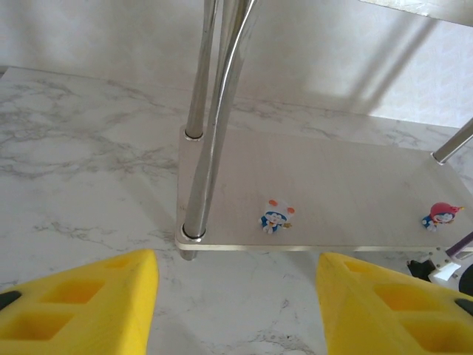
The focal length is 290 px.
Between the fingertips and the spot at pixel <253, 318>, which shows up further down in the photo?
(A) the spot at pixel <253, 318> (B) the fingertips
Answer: (A)
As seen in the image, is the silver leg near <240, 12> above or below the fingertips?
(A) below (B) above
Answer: (B)
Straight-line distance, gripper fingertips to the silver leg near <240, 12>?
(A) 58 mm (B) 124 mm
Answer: (B)
